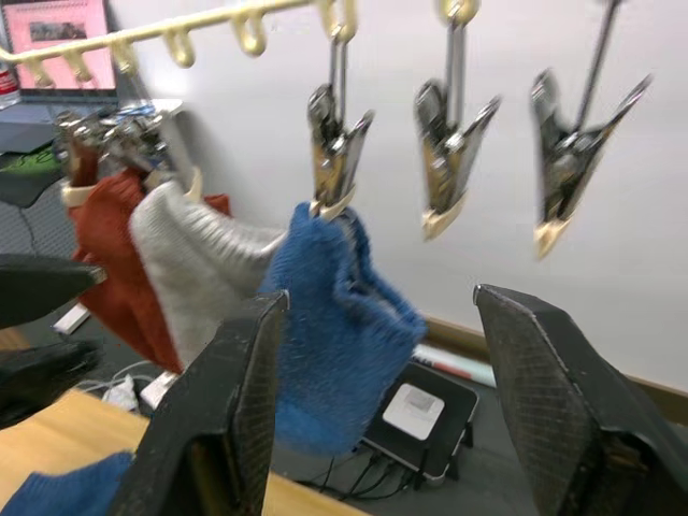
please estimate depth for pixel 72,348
about 5.7 inches
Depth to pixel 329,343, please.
about 8.3 inches
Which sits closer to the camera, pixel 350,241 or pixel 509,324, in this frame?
pixel 509,324
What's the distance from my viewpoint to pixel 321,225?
about 7.6 inches
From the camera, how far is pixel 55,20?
about 40.9 inches
